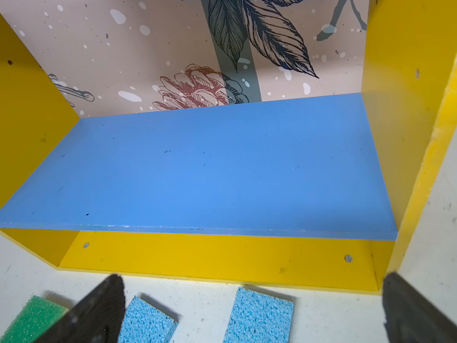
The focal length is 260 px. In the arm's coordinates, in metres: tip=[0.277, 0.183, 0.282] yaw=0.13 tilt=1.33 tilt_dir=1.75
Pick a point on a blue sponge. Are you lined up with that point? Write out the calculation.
Blue sponge: pixel (256, 338)
Spot straight below the gripper: below the picture
Error right in the picture: about -0.043 m
Error up in the picture: about 0.047 m
Picture right, in the arm's axes = (cos(yaw), sin(yaw)) = (cos(0.13), sin(0.13)) = (0.992, 0.130)
Picture up, in the arm's axes = (-sin(yaw), cos(yaw)) = (-0.130, 0.992)
Move = error right * picture right + error up * picture up = -0.043 * (0.992, 0.130) + 0.047 * (-0.130, 0.992) = (-0.049, 0.041) m
Goal = tip + move = (0.277, 0.183) + (-0.049, 0.041) = (0.228, 0.224) m
Distance to move = sqrt((-0.049)^2 + 0.041^2) = 0.064 m
Lined up (within 0.02 m)? 0.064 >= 0.02, so no
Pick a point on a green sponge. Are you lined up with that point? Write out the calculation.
Green sponge: pixel (40, 312)
Spot straight below the gripper: below the picture
Error right in the picture: about -0.353 m
Error up in the picture: about 0.090 m
Picture right, in the arm's axes = (cos(yaw), sin(yaw)) = (cos(0.13), sin(0.13)) = (0.992, 0.130)
Picture up, in the arm's axes = (-sin(yaw), cos(yaw)) = (-0.130, 0.992)
Move = error right * picture right + error up * picture up = -0.353 * (0.992, 0.130) + 0.090 * (-0.130, 0.992) = (-0.362, 0.043) m
Goal = tip + move = (0.277, 0.183) + (-0.362, 0.043) = (-0.085, 0.226) m
Distance to move = sqrt((-0.362)^2 + 0.043^2) = 0.365 m
Lined up (within 0.02 m)? 0.365 >= 0.02, so no
